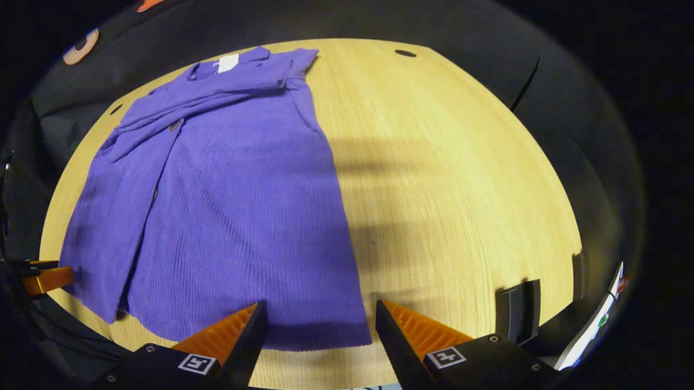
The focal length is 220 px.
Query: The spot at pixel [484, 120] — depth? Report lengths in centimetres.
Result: 29.5 centimetres
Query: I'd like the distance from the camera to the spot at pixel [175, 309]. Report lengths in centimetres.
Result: 11.1 centimetres
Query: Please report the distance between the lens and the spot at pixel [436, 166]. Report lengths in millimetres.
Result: 219 millimetres
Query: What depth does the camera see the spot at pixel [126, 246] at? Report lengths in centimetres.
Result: 12.7 centimetres
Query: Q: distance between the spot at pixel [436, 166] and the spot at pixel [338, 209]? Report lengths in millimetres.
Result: 120 millimetres
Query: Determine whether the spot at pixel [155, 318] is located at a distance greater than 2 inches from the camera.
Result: yes
